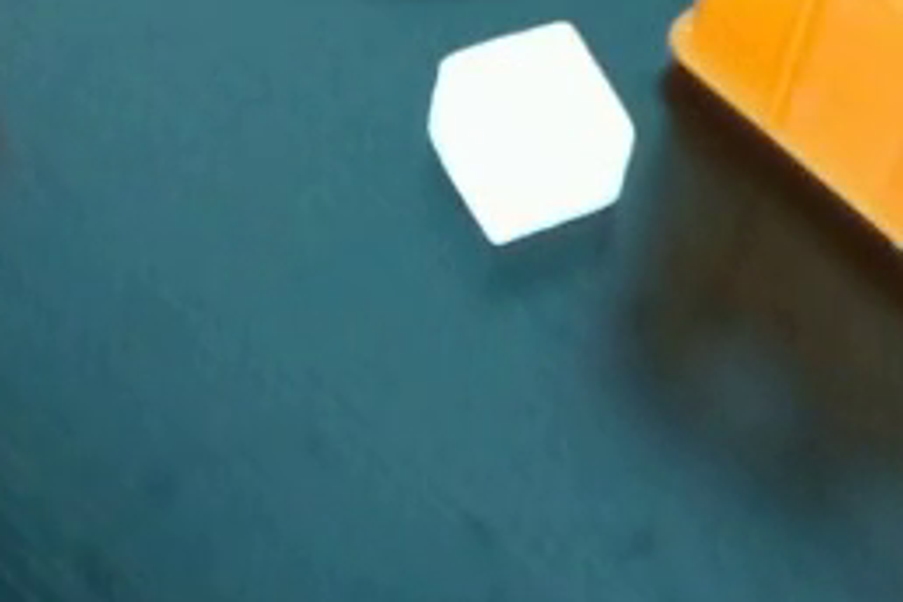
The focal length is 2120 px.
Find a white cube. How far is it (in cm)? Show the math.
Location: (526, 117)
Edges: (487, 44), (575, 220)
Apparent size = √((575 - 487)² + (220 - 44)²) = 197 px
Actual size ≈ 4.5 cm
Distance from the camera = focal length × actual size / apparent size = 2120 × 4.5 / 197 = 48.4 cm
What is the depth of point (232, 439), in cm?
44.0
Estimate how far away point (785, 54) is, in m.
0.489
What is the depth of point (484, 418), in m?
0.455
